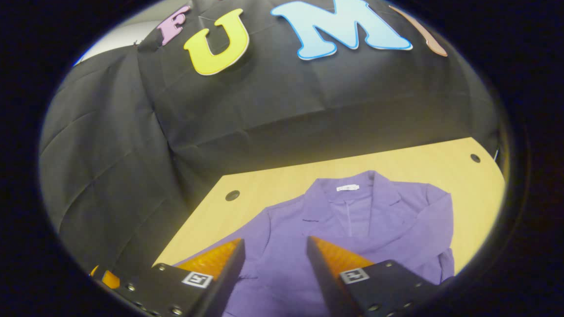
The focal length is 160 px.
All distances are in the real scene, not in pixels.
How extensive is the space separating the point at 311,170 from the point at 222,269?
0.43 m

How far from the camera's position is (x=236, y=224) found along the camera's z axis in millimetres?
343

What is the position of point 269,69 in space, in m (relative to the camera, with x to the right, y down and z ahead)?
(-0.034, -0.311, 0.412)

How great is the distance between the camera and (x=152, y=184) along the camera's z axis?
0.67m

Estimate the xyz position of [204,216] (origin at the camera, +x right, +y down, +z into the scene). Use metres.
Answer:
(-0.239, 0.202, 0.413)

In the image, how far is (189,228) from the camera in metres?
0.37

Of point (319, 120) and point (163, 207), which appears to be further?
point (163, 207)

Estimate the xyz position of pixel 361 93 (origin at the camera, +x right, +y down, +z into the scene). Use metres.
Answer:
(0.228, -0.212, 0.376)

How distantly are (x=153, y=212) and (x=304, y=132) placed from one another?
0.99m

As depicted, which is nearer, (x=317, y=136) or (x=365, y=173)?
(x=365, y=173)

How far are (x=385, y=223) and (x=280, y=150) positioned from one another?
1.383 ft

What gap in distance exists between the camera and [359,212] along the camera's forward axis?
262 mm

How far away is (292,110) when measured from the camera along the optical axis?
0.47 meters

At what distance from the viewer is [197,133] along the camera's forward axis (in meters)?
0.61

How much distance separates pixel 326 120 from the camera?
1.488 feet

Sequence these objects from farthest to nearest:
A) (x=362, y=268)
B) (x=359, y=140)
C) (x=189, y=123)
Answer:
(x=189, y=123) → (x=359, y=140) → (x=362, y=268)

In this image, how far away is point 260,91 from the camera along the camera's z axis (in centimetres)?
45.8

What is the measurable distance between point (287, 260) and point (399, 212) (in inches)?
8.68

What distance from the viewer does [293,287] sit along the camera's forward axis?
0.15 meters

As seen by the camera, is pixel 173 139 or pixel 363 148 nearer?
pixel 363 148

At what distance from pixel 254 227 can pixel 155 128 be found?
79.7 centimetres

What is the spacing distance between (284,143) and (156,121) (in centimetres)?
71.9

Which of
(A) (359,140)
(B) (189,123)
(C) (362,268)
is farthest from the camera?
(B) (189,123)
